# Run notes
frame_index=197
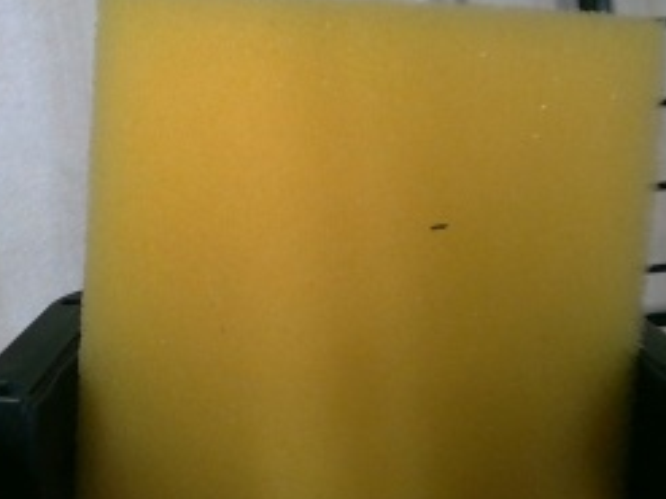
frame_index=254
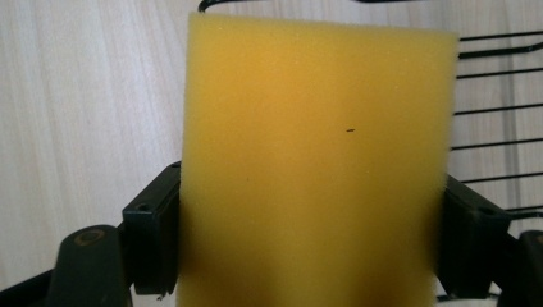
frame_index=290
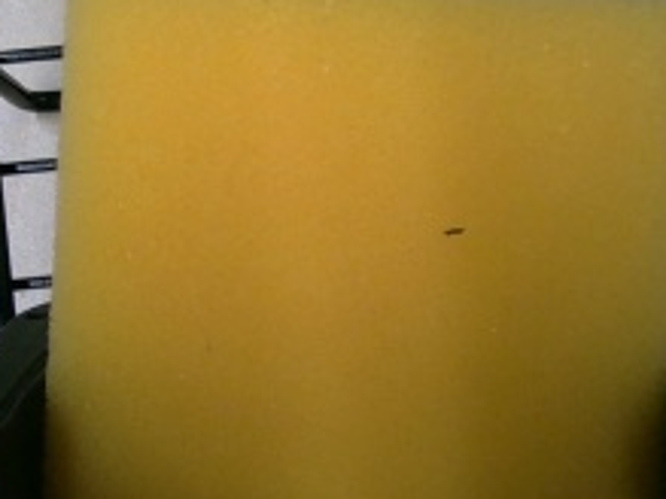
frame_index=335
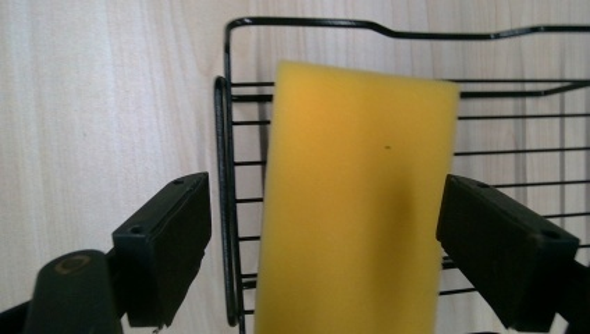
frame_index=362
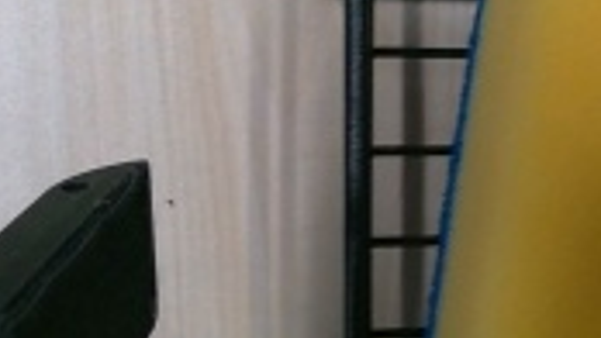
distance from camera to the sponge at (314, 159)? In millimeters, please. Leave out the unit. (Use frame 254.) 60
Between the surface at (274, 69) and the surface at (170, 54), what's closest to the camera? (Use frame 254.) surface at (274, 69)
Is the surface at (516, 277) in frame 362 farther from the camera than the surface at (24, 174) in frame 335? nope
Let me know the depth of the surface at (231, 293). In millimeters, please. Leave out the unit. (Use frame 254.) 64
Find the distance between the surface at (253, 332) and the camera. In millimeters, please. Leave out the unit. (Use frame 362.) 177
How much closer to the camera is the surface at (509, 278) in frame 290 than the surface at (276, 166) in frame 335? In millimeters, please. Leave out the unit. 48
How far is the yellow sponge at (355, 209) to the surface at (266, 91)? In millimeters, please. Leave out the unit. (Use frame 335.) 94
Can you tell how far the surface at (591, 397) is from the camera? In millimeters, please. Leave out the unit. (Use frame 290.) 65
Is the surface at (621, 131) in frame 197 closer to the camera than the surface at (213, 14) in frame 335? yep
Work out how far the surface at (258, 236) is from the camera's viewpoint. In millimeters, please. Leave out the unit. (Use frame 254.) 62
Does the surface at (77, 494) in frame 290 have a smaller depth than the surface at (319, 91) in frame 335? yep
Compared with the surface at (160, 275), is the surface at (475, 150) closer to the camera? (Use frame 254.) nope
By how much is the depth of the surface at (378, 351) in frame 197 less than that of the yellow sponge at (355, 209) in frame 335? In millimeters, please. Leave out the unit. 49
